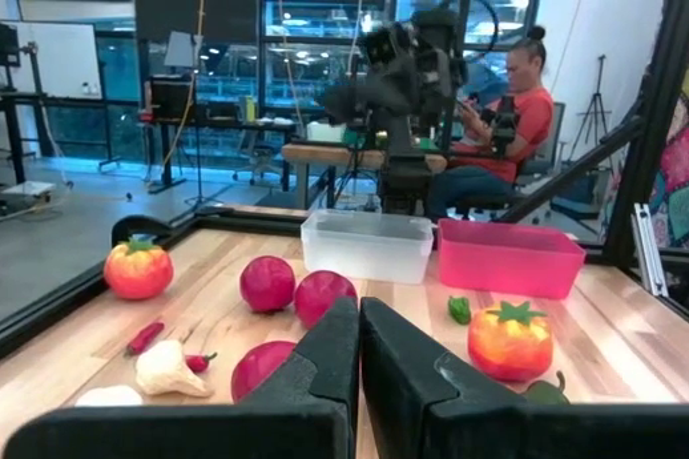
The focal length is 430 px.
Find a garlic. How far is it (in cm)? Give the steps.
Location: (164, 374)
Edges: (173, 391), (176, 341)
Apparent size = √((176 − 173)² + (391 − 341)²) = 50 px
Physical size ≈ 4.2 cm
Depth = focal length × physical size ÷ apparent size = 430 × 4.2 ÷ 50 = 36.1 cm
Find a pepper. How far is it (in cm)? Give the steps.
Location: (152, 330)
Edges: (127, 356), (161, 322)
Apparent size = √((161 − 127)² + (356 − 322)²) = 48 px
Physical size ≈ 5.1 cm
Depth = focal length × physical size ÷ apparent size = 430 × 5.1 ÷ 48 = 45.7 cm
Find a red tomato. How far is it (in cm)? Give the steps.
Location: (137, 266)
Edges: (104, 269), (172, 269)
Apparent size = 172 − 104 = 68 px
Physical size ≈ 7.6 cm
Depth = focal length × physical size ÷ apparent size = 430 × 7.6 ÷ 68 = 48.1 cm
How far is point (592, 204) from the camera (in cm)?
392.3
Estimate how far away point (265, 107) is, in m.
4.058
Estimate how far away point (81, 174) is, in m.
5.001
